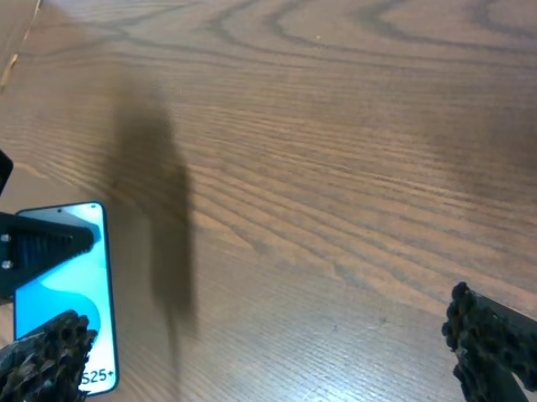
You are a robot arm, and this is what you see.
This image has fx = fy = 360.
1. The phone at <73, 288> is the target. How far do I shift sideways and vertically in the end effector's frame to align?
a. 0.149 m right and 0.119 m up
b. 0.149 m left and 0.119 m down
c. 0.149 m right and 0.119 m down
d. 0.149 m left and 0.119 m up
b
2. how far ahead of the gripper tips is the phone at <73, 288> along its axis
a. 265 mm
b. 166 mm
b
